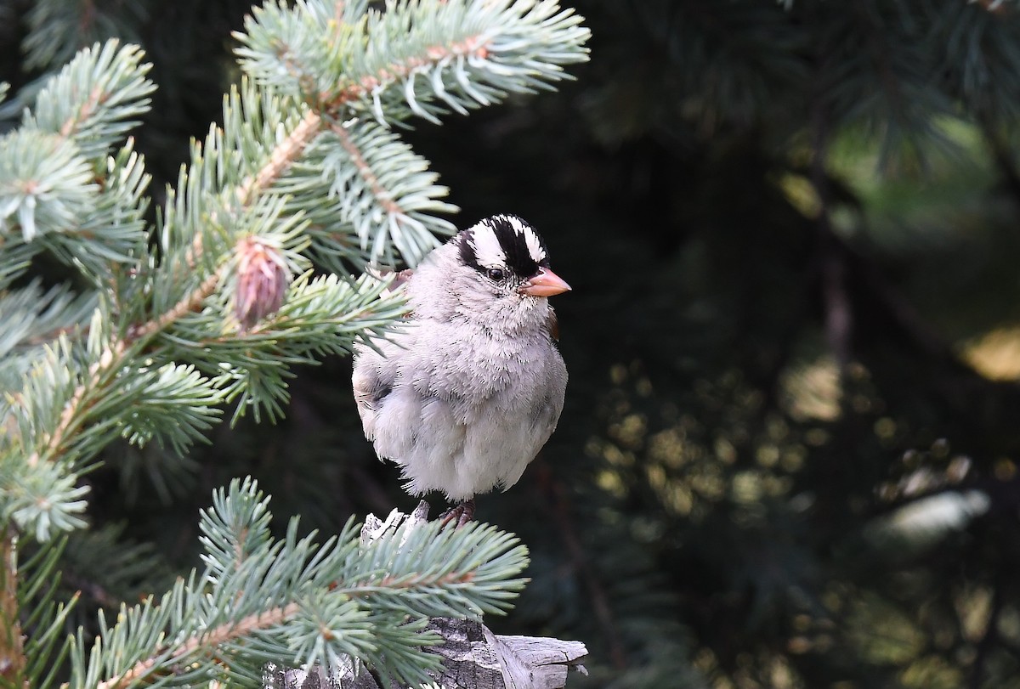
(1) Which has the larger distance to the camera, the bird or point 887,491? Reply in plain English.
Solution: It would be point 887,491.
(2) I'm trying to tell which is farther from the camera, point 629,336 or point 98,554. Reply in plain English.
Solution: Point 629,336 is more distant.
(3) Report the point-to-point distance between point 98,554 and the bird located at 468,367. [inches] Reply in plain English.
Solution: My estimate is 5.7 inches.
(4) distance camera point 787,463
[inches] Reply in plain English.
Solution: About 28.8 inches.
(5) How far is it from point 887,491 over to point 787,463, in inches? Reply in plain English.
Solution: Roughly 1.9 inches in a straight line.
